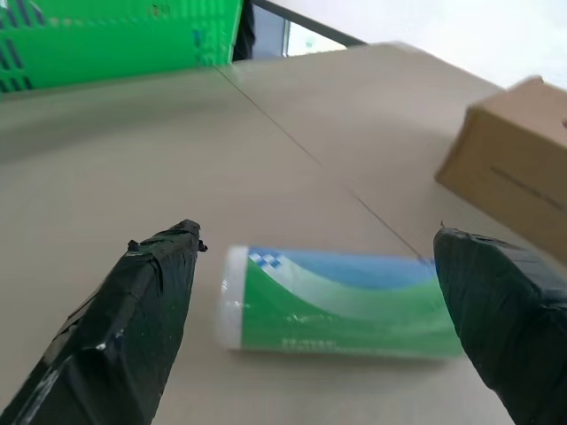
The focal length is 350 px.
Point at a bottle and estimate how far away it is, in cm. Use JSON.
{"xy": [341, 300], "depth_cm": 17.8}
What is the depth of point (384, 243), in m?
0.274
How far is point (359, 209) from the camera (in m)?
0.301
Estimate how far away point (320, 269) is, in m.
0.186
